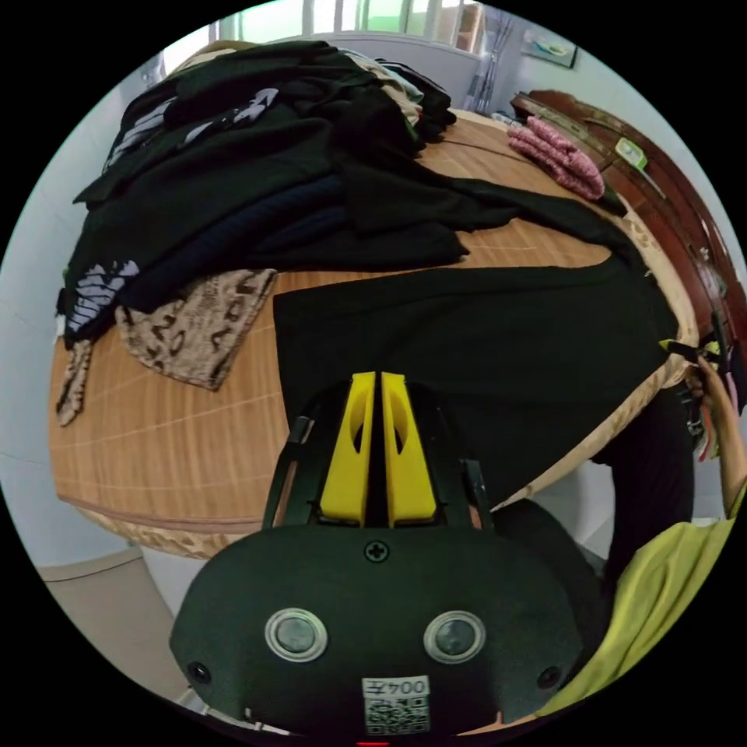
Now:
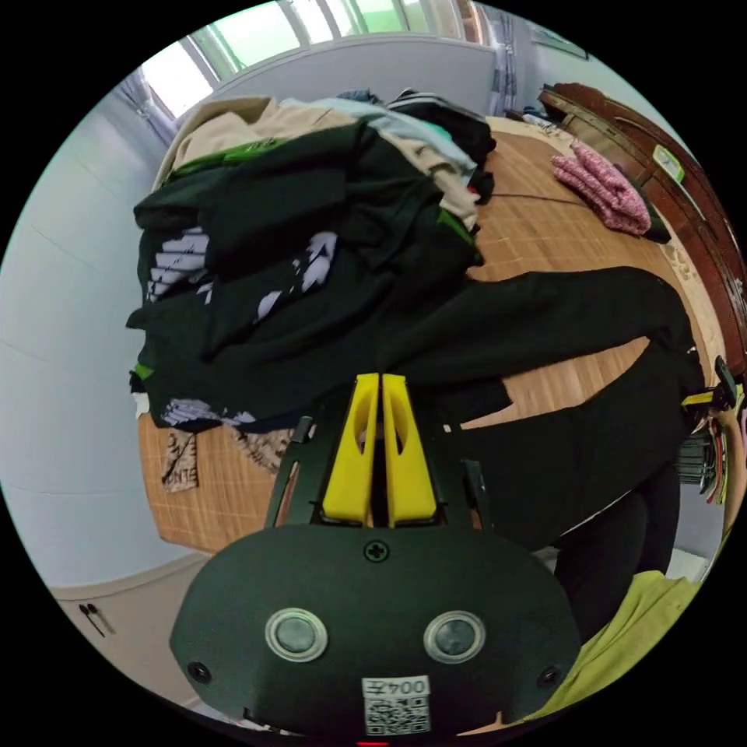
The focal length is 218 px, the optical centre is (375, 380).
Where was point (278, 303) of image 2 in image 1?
[207, 130]
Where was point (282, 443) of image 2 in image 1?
[165, 319]
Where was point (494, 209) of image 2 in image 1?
[444, 147]
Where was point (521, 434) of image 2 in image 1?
[492, 289]
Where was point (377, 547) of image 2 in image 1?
on the gripper
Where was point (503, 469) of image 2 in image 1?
[477, 327]
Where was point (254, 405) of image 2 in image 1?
[143, 243]
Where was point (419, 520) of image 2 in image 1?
on the gripper
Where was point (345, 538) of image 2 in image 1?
on the gripper
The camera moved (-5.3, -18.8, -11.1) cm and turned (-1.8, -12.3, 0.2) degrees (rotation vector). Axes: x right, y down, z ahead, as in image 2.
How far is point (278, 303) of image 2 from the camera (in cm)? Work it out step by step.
Same point in image 1: (207, 130)
Lens distortion: too large to triangulate
Estimated depth ≈ 22.5 cm
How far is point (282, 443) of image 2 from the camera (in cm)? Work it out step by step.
Same point in image 1: (165, 319)
Lens distortion: too large to triangulate
Estimated depth ≈ 33.9 cm
